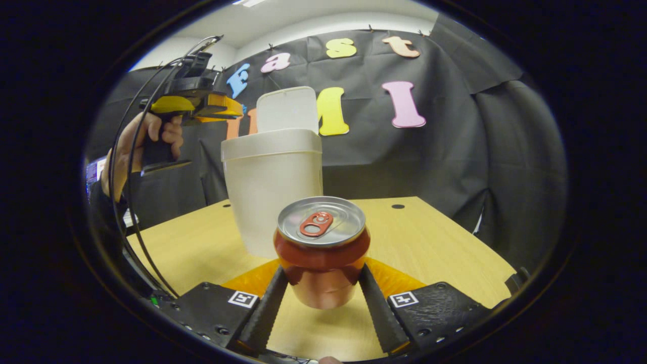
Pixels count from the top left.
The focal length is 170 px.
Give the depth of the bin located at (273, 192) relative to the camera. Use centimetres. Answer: About 29.5cm from the camera.
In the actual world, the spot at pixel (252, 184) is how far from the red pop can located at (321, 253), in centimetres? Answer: About 25.5cm, straight-line.
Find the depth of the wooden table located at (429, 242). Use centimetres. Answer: It's 32.7cm away.
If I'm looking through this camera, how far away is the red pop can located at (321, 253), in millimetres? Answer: About 85mm.
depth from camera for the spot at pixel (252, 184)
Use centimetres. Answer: The spot at pixel (252, 184) sits about 29.1cm away.
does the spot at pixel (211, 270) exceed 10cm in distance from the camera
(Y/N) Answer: Y.
